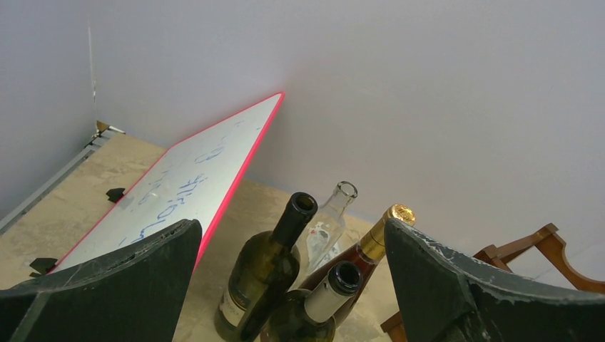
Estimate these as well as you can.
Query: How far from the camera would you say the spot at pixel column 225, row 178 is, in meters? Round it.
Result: ~0.35 m
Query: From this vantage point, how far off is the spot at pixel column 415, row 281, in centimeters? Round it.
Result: ~11 cm
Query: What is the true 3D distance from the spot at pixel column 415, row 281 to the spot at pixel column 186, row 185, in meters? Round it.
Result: ~0.35 m
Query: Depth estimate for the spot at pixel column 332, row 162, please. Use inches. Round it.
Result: ~26 in
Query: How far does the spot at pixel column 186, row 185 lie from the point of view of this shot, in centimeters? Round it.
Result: ~40 cm
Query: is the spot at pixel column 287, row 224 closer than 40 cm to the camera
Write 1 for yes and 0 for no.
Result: 1
